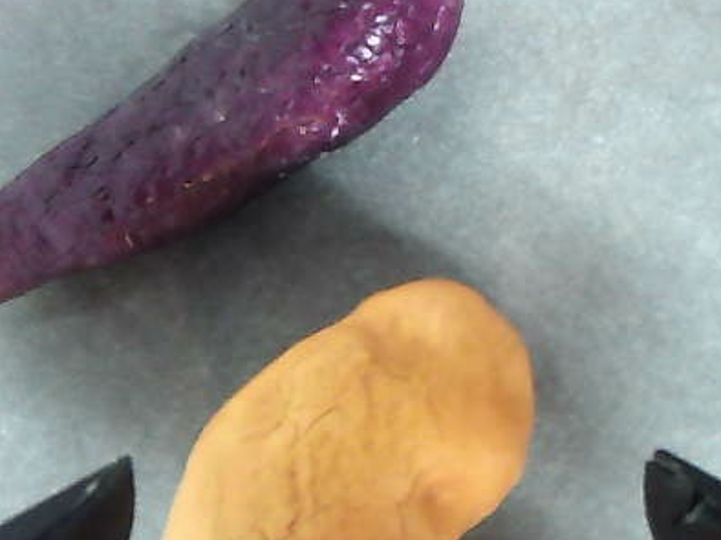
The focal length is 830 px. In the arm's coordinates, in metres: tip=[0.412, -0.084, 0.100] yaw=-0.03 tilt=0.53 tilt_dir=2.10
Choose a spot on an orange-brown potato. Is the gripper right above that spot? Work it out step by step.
Orange-brown potato: pixel (372, 445)
Where the gripper would land: (442, 463)
Offset right in the image ≈ -0.013 m
Offset up in the image ≈ 0.004 m
Image right, in the arm's axes = (cos(yaw), sin(yaw)) = (cos(-0.03), sin(-0.03)) = (1.000, -0.030)
Image up, in the arm's axes = (-sin(yaw), cos(yaw)) = (0.030, 1.000)
Move = offset right * image right + offset up * image up = -0.013 * (1.000, -0.030) + 0.004 * (0.030, 1.000) = (-0.013, 0.004) m
Target = tip + move = (0.412, -0.084) + (-0.013, 0.004) = (0.399, -0.080) m
Length of the move = sqrt((-0.013)^2 + 0.004^2) = 0.014 m
Lined up (within 0.02 m)? 0.014 < 0.02, so yes
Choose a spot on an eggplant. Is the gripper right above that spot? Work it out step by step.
Eggplant: pixel (348, 28)
Where the gripper would land: (442, 463)
Offset right in the image ≈ -0.024 m
Offset up in the image ≈ 0.096 m
Image right, in the arm's axes = (cos(yaw), sin(yaw)) = (cos(-0.03), sin(-0.03)) = (1.000, -0.030)
Image up, in the arm's axes = (-sin(yaw), cos(yaw)) = (0.030, 1.000)
Move = offset right * image right + offset up * image up = -0.024 * (1.000, -0.030) + 0.096 * (0.030, 1.000) = (-0.021, 0.097) m
Target = tip + move = (0.412, -0.084) + (-0.021, 0.097) = (0.391, 0.013) m
Length of the move = sqrt((-0.021)^2 + 0.097^2) = 0.099 m
Lined up (within 0.02 m)? 0.099 >= 0.02, so no
